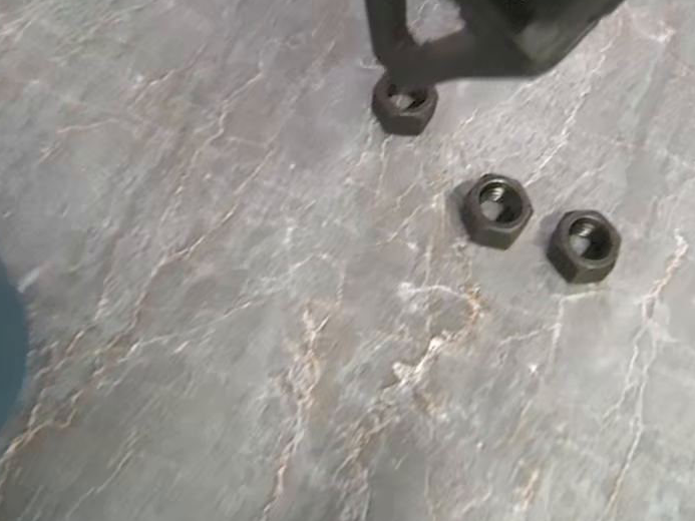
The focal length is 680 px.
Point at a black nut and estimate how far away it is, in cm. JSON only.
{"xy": [585, 241], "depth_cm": 23.3}
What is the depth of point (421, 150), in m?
0.24
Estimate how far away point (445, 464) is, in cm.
19.7
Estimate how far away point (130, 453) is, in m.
0.19
